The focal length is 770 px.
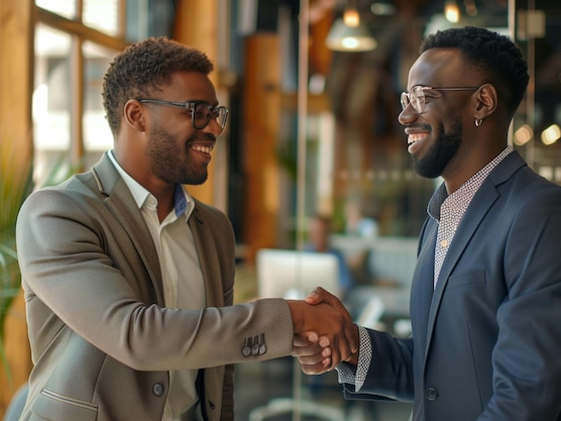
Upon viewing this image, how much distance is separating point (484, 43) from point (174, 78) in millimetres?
857

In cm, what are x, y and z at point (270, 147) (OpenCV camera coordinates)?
(-9, -60, 733)

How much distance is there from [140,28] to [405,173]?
254cm

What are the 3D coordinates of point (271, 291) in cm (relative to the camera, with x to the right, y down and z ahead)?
(-7, 64, 605)

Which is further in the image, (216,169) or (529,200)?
(216,169)

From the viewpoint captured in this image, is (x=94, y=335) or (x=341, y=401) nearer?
(x=94, y=335)

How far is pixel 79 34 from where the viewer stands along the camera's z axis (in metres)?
5.02

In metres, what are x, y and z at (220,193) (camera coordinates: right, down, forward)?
(-0.59, -0.17, 7.58)

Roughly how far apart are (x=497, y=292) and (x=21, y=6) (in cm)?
316

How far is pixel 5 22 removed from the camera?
400 cm

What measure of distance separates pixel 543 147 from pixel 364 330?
2.94 meters

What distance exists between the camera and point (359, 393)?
2.31 m

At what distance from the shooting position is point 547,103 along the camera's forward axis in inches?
190

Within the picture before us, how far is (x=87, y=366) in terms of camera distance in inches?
76.0

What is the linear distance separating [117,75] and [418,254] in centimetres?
103

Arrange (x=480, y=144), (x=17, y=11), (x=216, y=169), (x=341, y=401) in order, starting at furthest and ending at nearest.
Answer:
(x=216, y=169), (x=341, y=401), (x=17, y=11), (x=480, y=144)

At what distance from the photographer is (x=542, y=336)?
1645mm

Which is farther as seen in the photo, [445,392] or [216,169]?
[216,169]

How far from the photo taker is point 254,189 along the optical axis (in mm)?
7522

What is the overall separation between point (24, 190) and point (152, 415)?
1.73 m

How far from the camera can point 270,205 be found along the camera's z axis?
7233mm

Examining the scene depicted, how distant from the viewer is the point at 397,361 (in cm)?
226

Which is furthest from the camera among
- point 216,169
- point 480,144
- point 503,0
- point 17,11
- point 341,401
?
point 216,169
